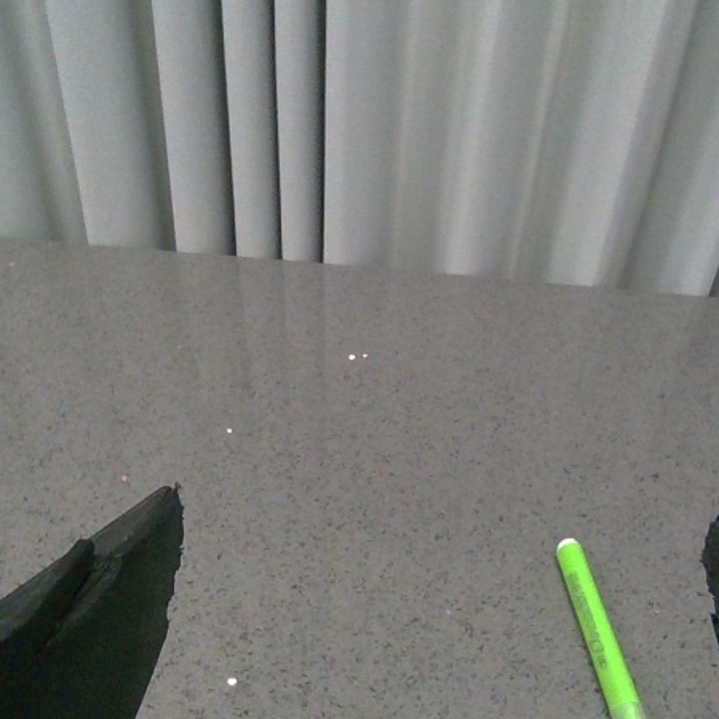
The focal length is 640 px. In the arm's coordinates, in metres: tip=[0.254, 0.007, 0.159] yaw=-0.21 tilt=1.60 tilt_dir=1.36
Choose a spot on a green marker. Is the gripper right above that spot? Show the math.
Green marker: at (604, 652)
Going straight down, the gripper lands: below the picture
Error right in the picture ≈ 0.108 m
Error up in the picture ≈ 0.132 m
Picture right, in the arm's axes = (cos(yaw), sin(yaw)) = (cos(-0.21), sin(-0.21)) = (0.978, -0.208)
Picture up, in the arm's axes = (-sin(yaw), cos(yaw)) = (0.208, 0.978)
Move = error right * picture right + error up * picture up = 0.108 * (0.978, -0.208) + 0.132 * (0.208, 0.978) = (0.133, 0.107) m
Target = tip + move = (0.254, 0.007) + (0.133, 0.107) = (0.387, 0.114) m
Distance to move = sqrt(0.133^2 + 0.107^2) = 0.171 m
Lined up (within 0.02 m)? 0.171 >= 0.02, so no
